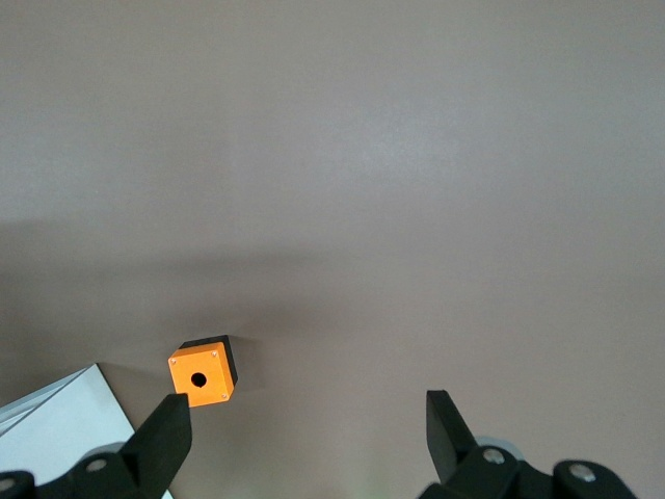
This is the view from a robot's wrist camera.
In the left-right direction, the metal bolt at [580, 472] is displaced from the claw by 69 mm to the right.
